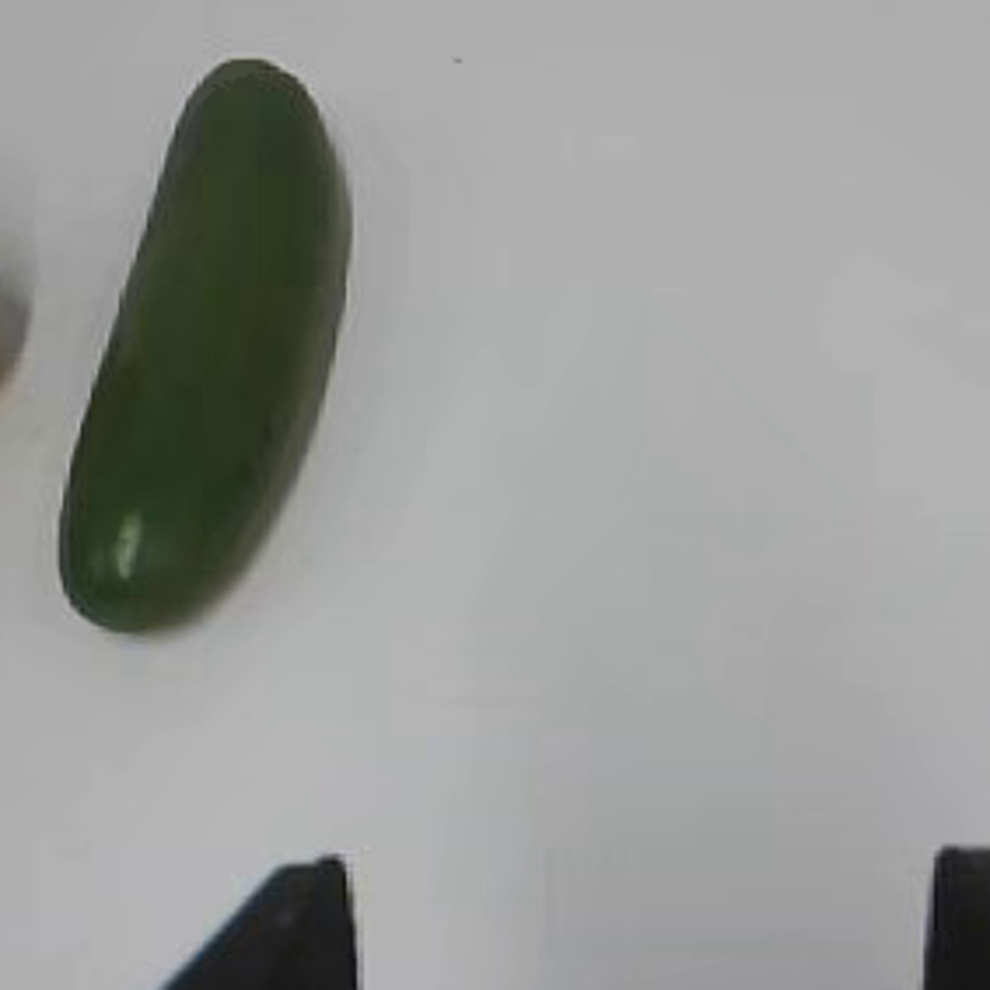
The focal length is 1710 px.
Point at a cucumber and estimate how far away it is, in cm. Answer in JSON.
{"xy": [208, 344], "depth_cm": 41.1}
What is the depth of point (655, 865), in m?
0.37
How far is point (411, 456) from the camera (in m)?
0.44
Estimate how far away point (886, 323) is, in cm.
46.9
